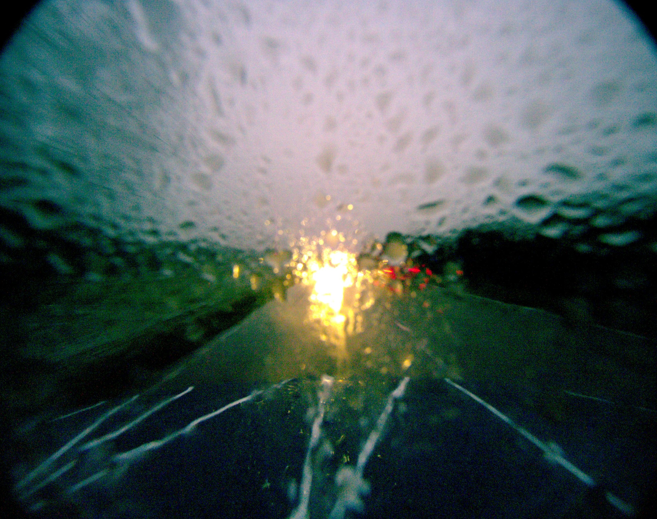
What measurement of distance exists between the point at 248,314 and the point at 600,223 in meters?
16.0

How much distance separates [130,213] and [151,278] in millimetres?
77044

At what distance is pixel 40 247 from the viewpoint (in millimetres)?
5125

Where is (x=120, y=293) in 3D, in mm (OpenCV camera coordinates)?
(-36110, 5445, 39777)

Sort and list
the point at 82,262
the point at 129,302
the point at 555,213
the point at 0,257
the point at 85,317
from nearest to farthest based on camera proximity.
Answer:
1. the point at 0,257
2. the point at 82,262
3. the point at 555,213
4. the point at 85,317
5. the point at 129,302

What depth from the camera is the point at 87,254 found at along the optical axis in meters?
7.03

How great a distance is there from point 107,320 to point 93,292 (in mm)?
31567

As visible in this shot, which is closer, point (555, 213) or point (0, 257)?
point (0, 257)

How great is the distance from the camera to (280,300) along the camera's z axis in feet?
33.2

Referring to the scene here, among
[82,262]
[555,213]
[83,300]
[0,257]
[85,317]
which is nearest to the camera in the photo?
[0,257]

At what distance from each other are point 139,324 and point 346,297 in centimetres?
1899

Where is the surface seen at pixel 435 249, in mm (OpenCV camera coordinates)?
(11138, -1339, 24368)

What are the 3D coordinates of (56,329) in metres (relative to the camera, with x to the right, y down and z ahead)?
(-21.92, 5.37, 18.47)

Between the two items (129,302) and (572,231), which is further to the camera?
(129,302)

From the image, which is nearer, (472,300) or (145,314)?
(472,300)

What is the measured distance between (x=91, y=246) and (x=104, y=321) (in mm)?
17405

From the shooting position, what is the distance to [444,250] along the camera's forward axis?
23.8m

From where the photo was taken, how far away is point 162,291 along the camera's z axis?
41883 millimetres

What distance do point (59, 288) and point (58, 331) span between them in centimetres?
1885

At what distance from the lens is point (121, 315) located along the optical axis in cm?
2192

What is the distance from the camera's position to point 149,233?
8162 millimetres

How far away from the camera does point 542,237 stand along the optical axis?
12718 mm

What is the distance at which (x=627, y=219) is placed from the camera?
10395mm
